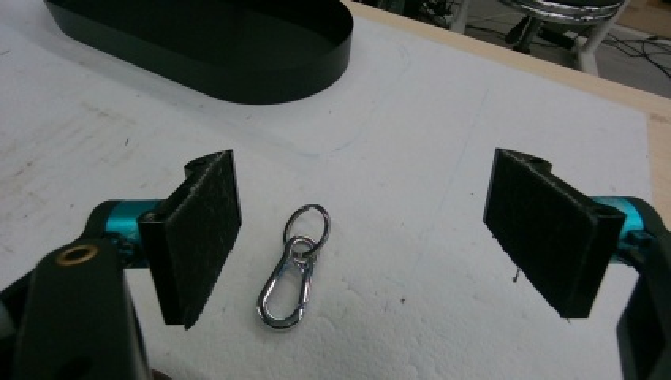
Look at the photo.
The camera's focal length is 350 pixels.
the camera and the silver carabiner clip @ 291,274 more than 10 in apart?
No
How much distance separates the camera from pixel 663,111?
That's 11.2 in.
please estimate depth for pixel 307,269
That's 6.8 in.
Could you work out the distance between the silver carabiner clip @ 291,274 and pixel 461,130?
approx 6.5 in
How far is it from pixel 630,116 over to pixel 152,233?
I get 13.9 in.
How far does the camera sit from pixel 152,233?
Depth: 2.8 in.
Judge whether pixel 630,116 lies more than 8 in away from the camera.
Yes
